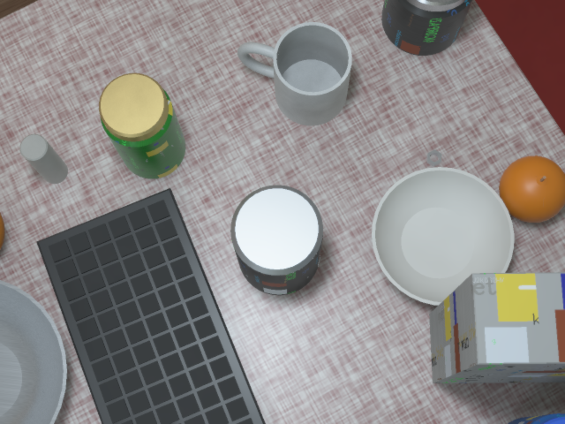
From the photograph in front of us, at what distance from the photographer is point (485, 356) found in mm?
605

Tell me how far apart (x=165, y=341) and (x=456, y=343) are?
26.0 centimetres

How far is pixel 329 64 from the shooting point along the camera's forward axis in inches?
34.40

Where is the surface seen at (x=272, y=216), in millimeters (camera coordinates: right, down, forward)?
(-8, 4, 729)

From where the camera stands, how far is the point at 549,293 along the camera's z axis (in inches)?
24.21

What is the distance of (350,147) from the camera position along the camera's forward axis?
85.8 cm

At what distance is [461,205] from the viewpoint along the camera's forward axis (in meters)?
0.834

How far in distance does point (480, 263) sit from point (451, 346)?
0.137 metres

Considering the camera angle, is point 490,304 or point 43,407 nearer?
point 490,304

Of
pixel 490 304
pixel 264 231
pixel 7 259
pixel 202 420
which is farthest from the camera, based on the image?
pixel 7 259

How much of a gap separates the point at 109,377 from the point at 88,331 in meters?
0.044

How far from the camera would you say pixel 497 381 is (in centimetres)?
77.9

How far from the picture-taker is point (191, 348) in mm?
797

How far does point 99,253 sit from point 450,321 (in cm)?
31.8

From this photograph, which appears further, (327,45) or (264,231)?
(327,45)

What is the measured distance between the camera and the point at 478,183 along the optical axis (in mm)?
813

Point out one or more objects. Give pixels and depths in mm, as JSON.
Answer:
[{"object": "bowl", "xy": [440, 232], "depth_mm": 833}, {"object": "jar", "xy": [142, 125], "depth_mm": 739}]

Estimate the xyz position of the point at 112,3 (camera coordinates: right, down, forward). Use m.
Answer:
(-0.166, -0.205, 0.897)
